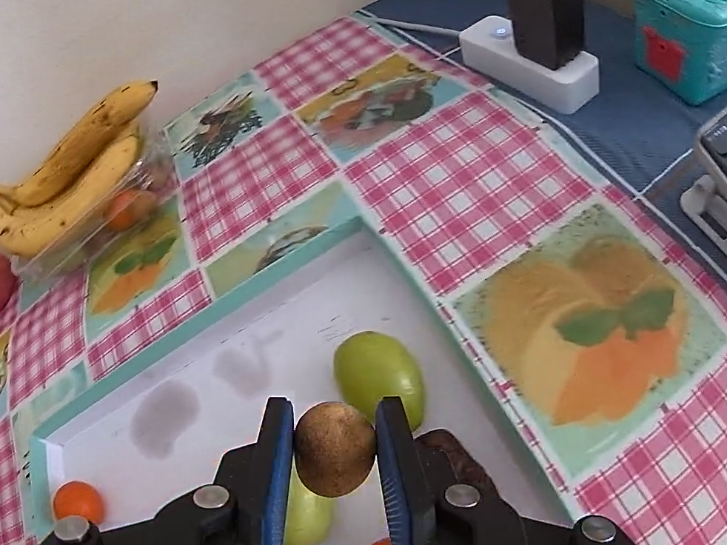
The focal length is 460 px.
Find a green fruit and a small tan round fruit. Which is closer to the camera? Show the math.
Green fruit: at (374, 365), depth ≈ 20.4 cm
Small tan round fruit: at (332, 435), depth ≈ 11.5 cm
Depths: 11.5 < 20.4
Closer: small tan round fruit
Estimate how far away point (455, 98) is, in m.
0.307
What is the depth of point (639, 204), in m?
0.223
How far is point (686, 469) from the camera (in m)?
0.150
